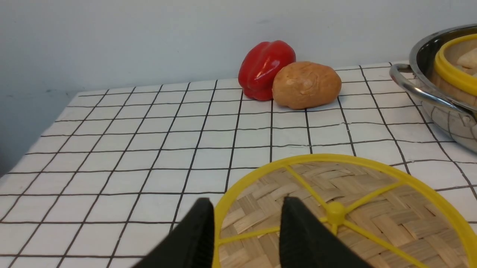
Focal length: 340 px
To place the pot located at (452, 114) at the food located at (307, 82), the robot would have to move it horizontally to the left in the image.
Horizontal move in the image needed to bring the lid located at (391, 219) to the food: left.
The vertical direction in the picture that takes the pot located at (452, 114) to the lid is down.
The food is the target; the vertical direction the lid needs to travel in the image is up.
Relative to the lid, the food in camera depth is farther.
